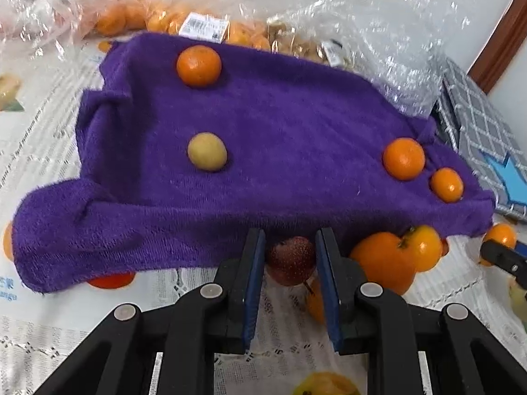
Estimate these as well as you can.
the location of the small yellow-green fruit at (207, 152) relative to the purple towel at (276, 139), in camera left/right, up/down, forward/back: 4.0 centimetres left, 1.3 centimetres down and 6.2 centimetres back
the depth move for the purple towel at (276, 139) to reach the small dark red fruit at (292, 260), relative to the camera, is closer
Vertical direction in the photo, the small dark red fruit at (292, 260) to the purple towel at (276, 139): up.
With the small dark red fruit at (292, 260) as the reference, the small yellow-green fruit at (207, 152) lies to the left in the picture.
